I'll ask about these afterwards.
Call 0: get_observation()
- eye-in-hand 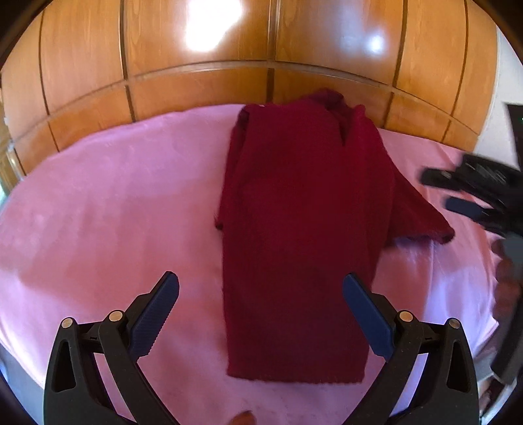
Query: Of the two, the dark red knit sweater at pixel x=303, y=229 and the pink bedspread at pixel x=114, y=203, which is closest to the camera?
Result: dark red knit sweater
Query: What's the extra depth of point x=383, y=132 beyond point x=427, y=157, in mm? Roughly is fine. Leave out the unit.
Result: 68
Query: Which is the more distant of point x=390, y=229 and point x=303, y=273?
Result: point x=390, y=229
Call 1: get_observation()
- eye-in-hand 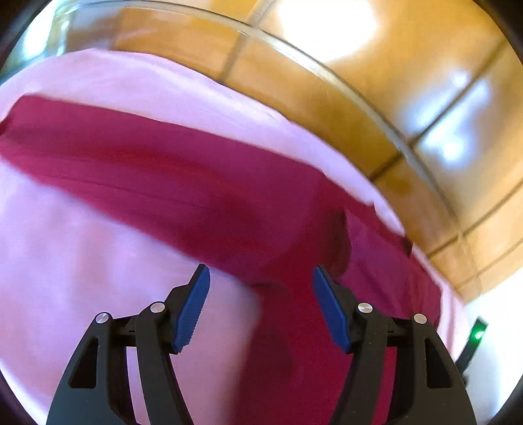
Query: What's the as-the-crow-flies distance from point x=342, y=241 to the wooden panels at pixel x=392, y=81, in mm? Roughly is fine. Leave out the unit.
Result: 332
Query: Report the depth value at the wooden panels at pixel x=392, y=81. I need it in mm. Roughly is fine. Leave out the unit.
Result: 257
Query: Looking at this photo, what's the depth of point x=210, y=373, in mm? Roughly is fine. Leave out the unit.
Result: 110
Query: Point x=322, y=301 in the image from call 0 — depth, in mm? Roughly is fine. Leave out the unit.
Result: 142
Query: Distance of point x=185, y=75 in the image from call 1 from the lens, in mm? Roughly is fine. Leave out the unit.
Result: 301
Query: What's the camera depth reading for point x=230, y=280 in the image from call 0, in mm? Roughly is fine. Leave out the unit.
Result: 153
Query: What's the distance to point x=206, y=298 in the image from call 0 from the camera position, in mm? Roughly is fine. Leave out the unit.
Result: 153
